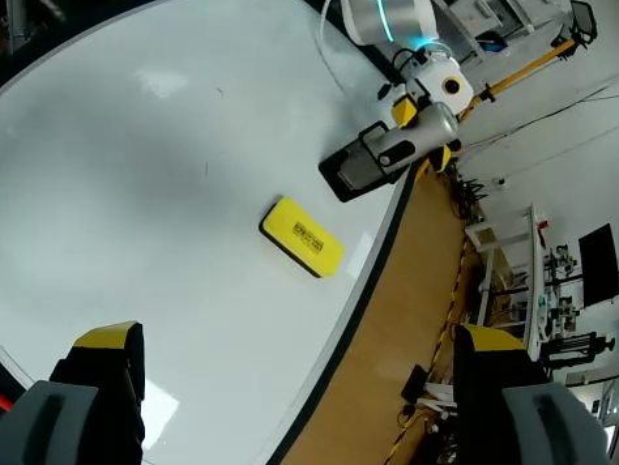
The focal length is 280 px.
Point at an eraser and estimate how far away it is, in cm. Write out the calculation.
Position in the image: (302, 235)
Opposite edges: (269, 209), (337, 268)
Apparent span = sqrt((337 - 269)^2 + (268 - 209)^2) = 90 px
Physical span: about 11.4 cm
Depth = focal length * physical span / apparent span = 280 * 11.4 / 90 = 35.5 cm
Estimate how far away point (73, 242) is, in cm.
21.1
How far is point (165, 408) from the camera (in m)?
0.207
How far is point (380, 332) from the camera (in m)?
1.376
